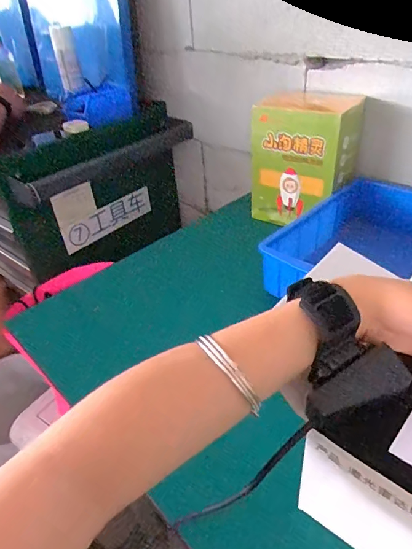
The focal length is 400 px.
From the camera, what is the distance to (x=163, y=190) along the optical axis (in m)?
1.108

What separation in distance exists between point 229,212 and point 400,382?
1.933ft

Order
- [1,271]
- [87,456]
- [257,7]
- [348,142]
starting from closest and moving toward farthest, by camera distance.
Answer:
[87,456]
[348,142]
[257,7]
[1,271]

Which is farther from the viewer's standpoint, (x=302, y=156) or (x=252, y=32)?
(x=252, y=32)

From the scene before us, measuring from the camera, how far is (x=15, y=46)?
1.188 meters

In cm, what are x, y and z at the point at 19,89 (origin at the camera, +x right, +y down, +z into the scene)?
(-57.1, -56.7, 122.5)

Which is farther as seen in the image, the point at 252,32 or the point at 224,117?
the point at 224,117

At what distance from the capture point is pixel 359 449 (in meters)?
0.262

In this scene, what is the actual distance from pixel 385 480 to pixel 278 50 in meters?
0.719

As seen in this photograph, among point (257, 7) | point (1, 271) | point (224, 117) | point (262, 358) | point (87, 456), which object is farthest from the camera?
point (1, 271)

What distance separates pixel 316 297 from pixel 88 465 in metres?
0.175

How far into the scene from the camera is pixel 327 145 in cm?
61.6

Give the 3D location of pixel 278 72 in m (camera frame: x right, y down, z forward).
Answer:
(0.137, -0.380, 0.752)

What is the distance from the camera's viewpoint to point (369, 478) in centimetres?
26.1

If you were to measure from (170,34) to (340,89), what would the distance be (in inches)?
17.62

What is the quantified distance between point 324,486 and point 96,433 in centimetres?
19.3

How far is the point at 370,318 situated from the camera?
289 millimetres

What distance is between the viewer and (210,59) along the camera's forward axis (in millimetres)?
873

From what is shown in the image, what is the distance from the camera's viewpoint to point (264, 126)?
661mm

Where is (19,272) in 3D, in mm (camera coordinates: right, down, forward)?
(-713, -8, 1535)

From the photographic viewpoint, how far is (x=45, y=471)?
20.0 centimetres

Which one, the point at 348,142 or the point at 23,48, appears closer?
the point at 348,142

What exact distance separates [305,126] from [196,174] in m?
0.487
